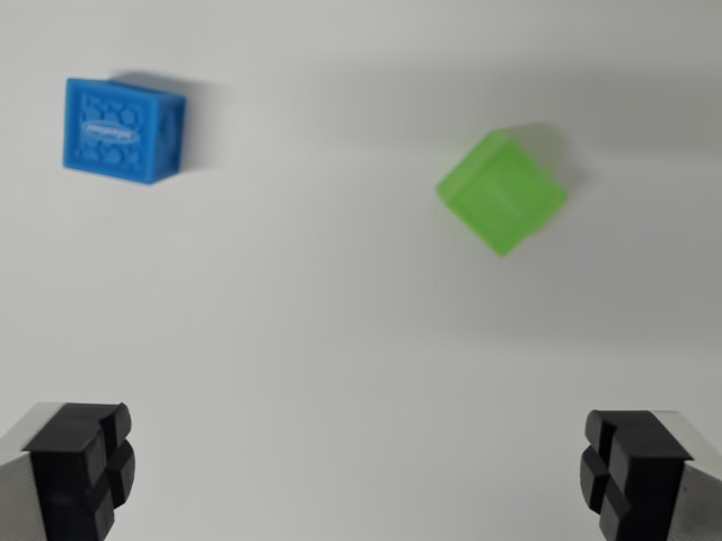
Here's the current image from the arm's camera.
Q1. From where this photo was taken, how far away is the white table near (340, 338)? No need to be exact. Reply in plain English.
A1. 43 centimetres from the camera.

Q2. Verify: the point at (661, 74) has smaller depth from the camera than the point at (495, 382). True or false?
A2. true

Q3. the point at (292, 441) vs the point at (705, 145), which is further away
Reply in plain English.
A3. The point at (292, 441) lies farther out.

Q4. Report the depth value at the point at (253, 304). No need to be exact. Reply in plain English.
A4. 43 centimetres, roughly.

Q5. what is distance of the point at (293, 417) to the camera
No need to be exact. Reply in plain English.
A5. Maybe 45 centimetres.

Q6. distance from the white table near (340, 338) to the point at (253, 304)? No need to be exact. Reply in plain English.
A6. Around 7 centimetres, point to point.

